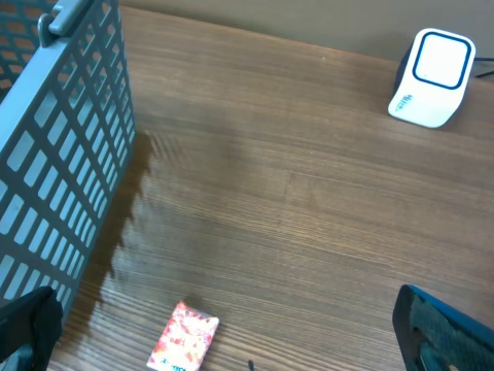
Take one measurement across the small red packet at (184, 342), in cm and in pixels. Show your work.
Physical size ≈ 5.0 cm
Edge pixels: (162, 332), (205, 353)
Apparent size = √((205 - 162)² + (353 - 332)²) = 48 px
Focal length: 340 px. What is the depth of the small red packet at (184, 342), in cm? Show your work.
Depth = focal length · physical size / apparent size = 340 · 5.0 / 48 = 35.4 cm
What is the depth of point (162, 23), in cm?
62.8
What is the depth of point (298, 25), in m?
0.609
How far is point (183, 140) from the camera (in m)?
0.506
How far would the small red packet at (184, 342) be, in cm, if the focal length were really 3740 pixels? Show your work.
Depth = focal length · physical size / apparent size = 3740 · 5.0 / 48 = 389.6 cm
